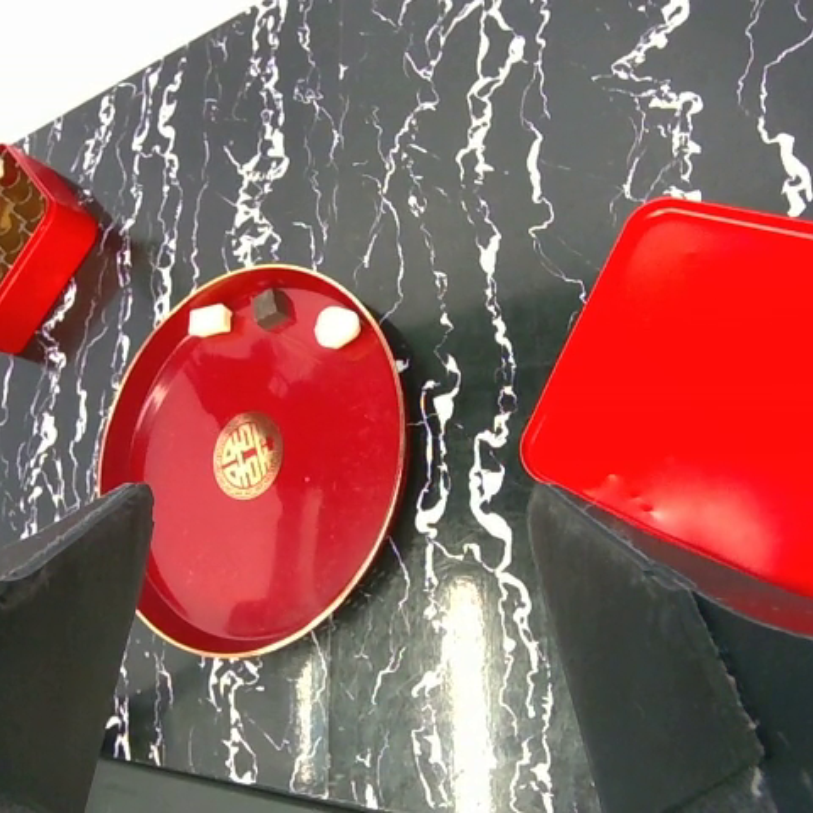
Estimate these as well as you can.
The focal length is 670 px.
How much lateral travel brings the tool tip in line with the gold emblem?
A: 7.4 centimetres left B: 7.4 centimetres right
A
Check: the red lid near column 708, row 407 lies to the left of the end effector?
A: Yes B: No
B
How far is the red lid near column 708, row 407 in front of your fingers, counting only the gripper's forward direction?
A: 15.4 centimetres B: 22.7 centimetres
A
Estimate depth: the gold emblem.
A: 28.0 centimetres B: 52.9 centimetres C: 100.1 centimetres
B
